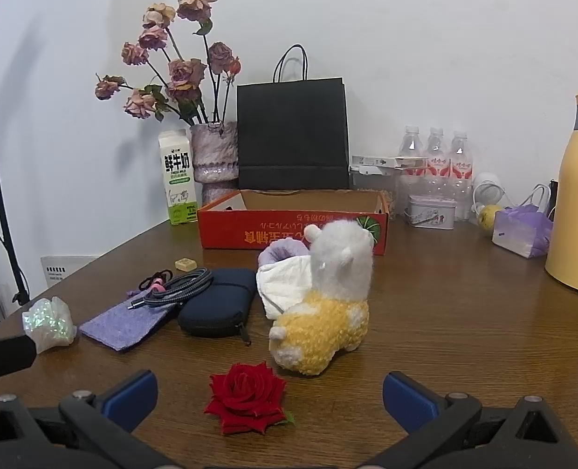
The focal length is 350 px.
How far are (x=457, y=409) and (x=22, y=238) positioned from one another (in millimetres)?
1645

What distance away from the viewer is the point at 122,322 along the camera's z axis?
36.1 cm

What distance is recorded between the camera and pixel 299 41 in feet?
2.59

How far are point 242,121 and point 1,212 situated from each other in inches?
27.26

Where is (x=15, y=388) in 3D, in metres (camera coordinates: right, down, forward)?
(-0.275, 0.141, 0.239)

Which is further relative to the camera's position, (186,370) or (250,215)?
(250,215)

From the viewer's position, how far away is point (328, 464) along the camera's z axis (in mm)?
184

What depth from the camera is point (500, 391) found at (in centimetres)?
23.3

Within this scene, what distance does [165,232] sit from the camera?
747 millimetres

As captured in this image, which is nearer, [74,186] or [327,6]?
[327,6]

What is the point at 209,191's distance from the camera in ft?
2.74

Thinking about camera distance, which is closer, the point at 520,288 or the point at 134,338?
the point at 134,338

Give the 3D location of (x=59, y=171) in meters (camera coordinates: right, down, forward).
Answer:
(-0.822, -0.266, 1.053)

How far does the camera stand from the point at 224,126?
77.9 centimetres

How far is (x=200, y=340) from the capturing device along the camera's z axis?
33.0cm

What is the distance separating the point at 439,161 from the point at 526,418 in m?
0.78

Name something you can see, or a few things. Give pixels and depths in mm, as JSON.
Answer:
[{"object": "velvety red rose", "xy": [246, 397], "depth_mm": 214}, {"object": "fuzzy plush alpaca", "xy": [329, 303], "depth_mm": 281}]

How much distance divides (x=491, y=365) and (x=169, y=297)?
341 millimetres
